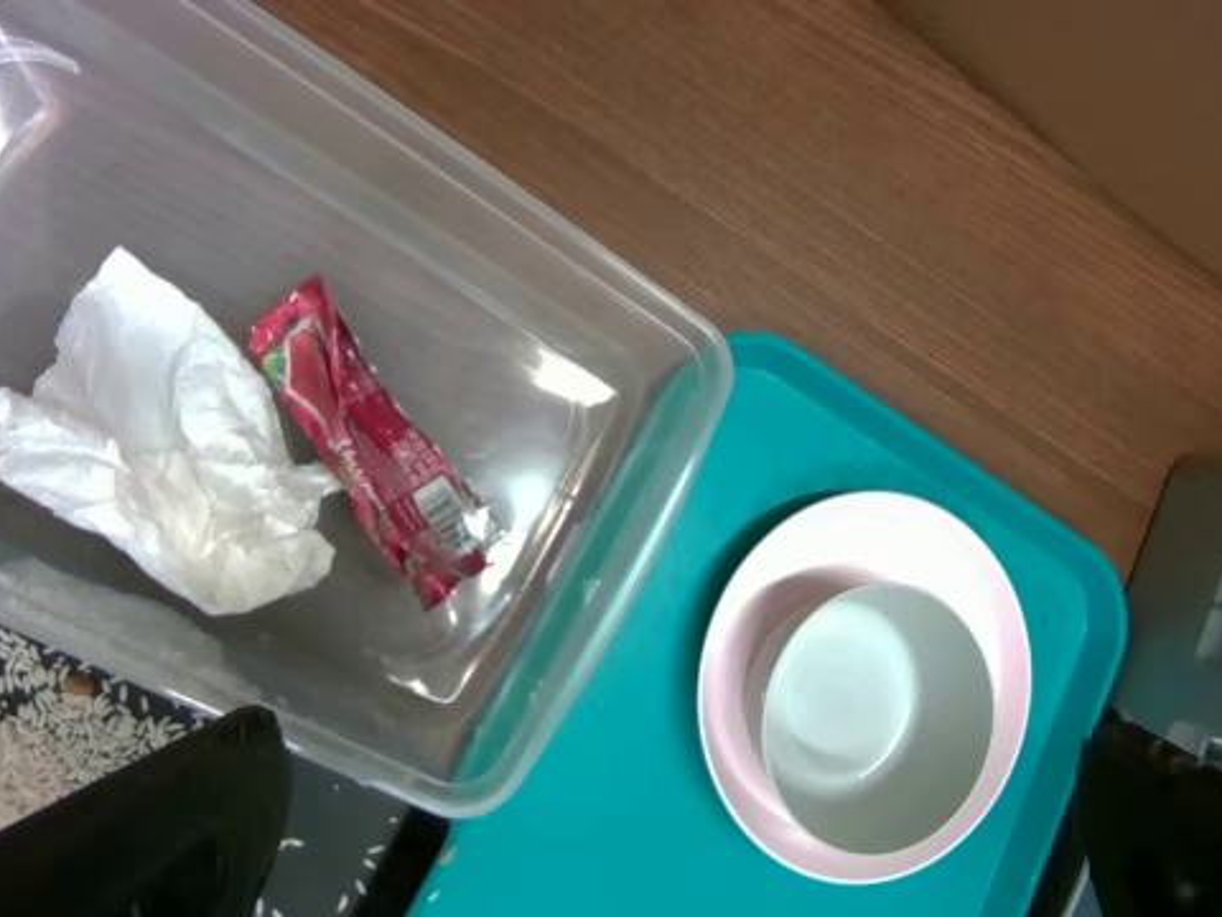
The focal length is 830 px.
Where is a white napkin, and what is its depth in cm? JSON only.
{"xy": [138, 444], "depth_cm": 28.5}
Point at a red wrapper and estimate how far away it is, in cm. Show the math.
Position in the image: (421, 513)
Edge pixels: (274, 312), (466, 575)
Apparent size = sqrt((466 - 274)^2 + (575 - 312)^2) = 326 px
True size: about 12.7 cm
Depth = focal length * true size / apparent size = 830 * 12.7 / 326 = 32.3 cm
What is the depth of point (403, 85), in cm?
36.4
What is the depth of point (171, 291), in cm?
30.9
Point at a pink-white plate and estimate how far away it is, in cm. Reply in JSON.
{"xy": [874, 536], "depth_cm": 41.6}
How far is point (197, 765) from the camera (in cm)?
7.8
